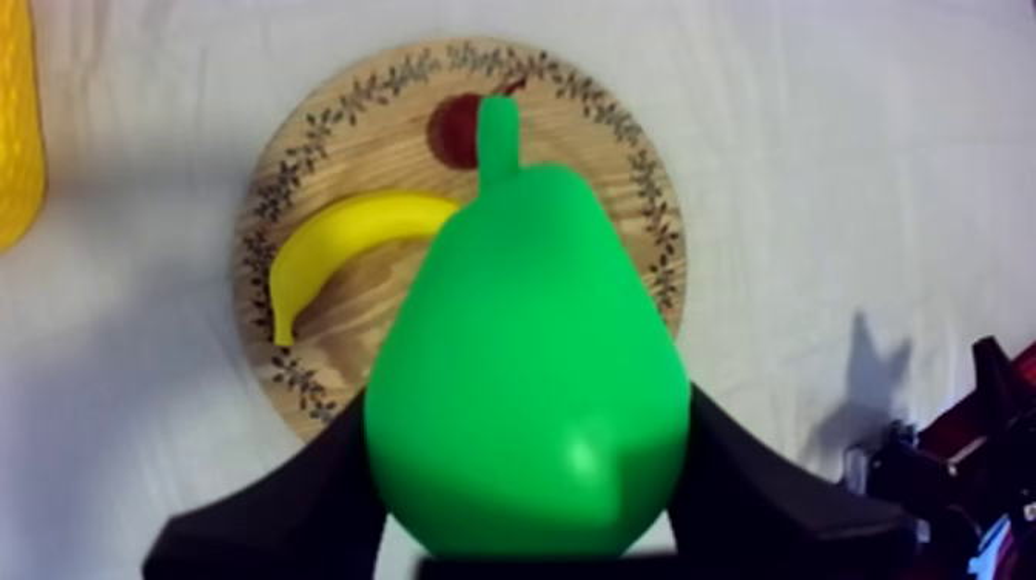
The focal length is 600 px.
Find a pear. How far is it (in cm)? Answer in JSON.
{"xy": [526, 403], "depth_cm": 9.8}
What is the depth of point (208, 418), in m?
0.368
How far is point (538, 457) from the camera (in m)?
0.096
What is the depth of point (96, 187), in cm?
33.1
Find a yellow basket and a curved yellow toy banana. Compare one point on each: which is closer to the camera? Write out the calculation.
Yellow basket: pixel (23, 170), depth ≈ 26.4 cm
Curved yellow toy banana: pixel (375, 218), depth ≈ 35.7 cm
Comparison: 26.4 < 35.7
Closer: yellow basket
